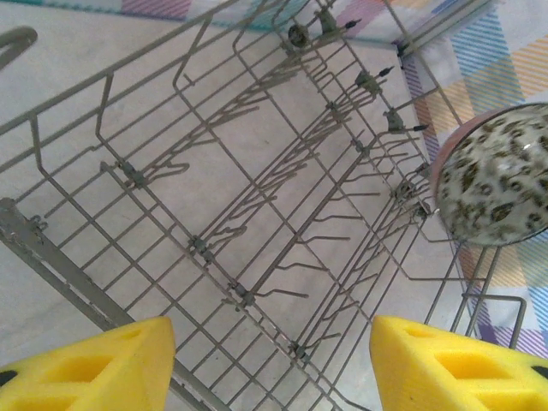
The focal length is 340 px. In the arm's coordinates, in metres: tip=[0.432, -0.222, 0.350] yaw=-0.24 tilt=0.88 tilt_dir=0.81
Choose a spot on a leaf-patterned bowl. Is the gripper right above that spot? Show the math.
Leaf-patterned bowl: at (490, 167)
Spot straight below the gripper: (117, 310)
Error right in the image ≈ 0.231 m
Error up in the image ≈ 0.110 m
Image right, in the arm's axes = (cos(yaw), sin(yaw)) = (cos(-0.24), sin(-0.24)) = (0.971, -0.238)
Image up, in the arm's axes = (-sin(yaw), cos(yaw)) = (0.238, 0.971)
Move = error right * image right + error up * image up = 0.231 * (0.971, -0.238) + 0.110 * (0.238, 0.971) = (0.250, 0.052) m
New position = tip + move = (0.432, -0.222) + (0.250, 0.052) = (0.682, -0.170) m
Distance to move = sqrt(0.250^2 + 0.052^2) = 0.255 m
Lined up (within 0.02 m)? 0.255 >= 0.02, so no
